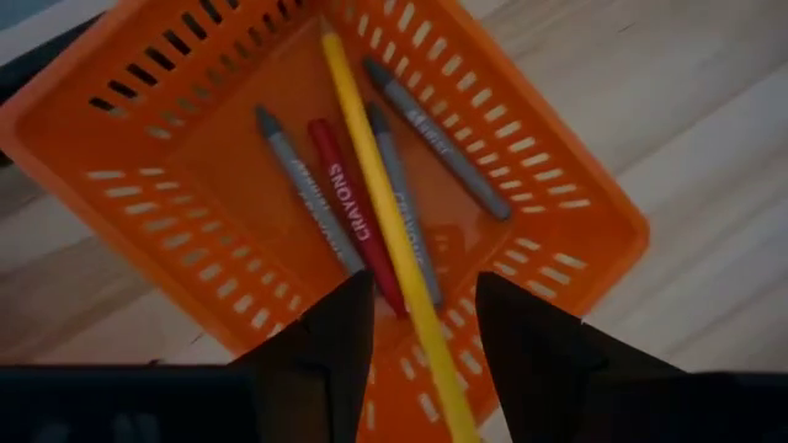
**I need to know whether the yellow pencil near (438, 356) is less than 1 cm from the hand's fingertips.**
no

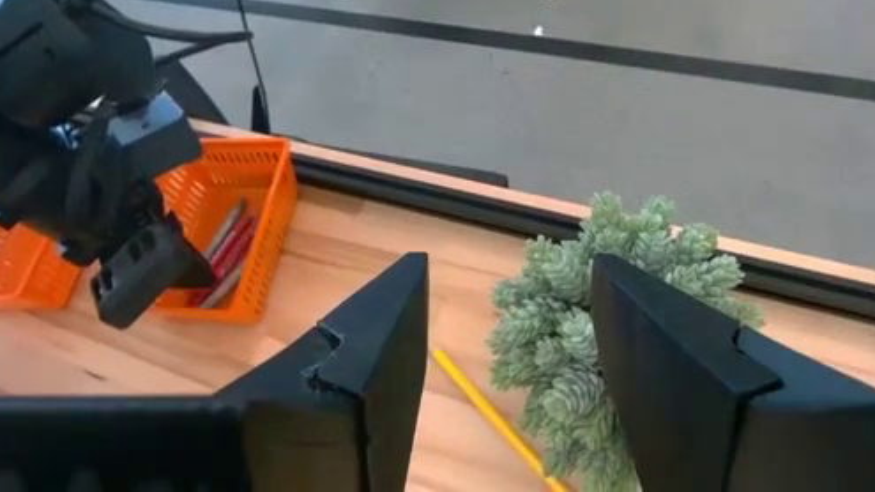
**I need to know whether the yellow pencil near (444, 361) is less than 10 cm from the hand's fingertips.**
no

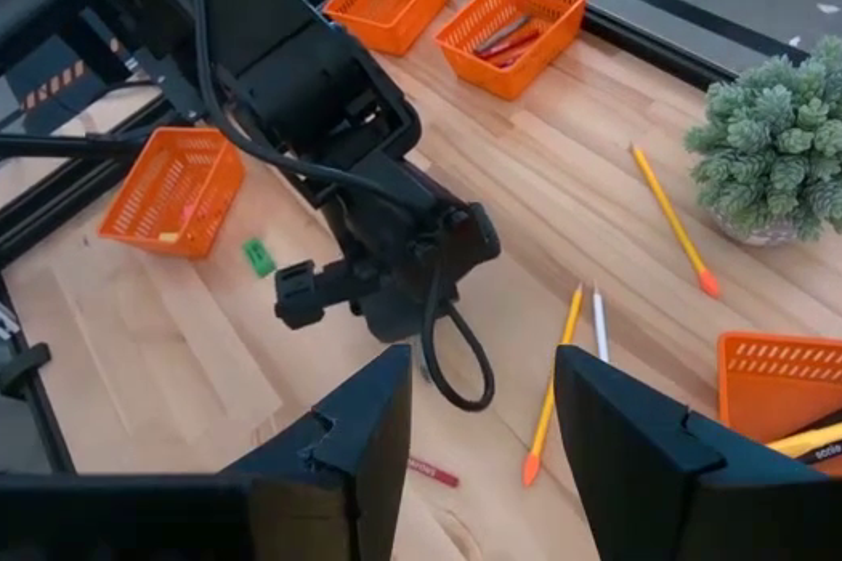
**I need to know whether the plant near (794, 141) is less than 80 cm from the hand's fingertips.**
yes

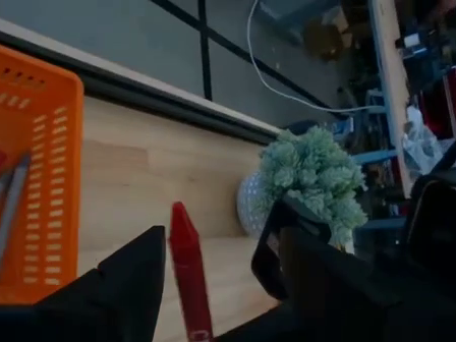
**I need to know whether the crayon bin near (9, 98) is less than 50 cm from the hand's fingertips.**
yes

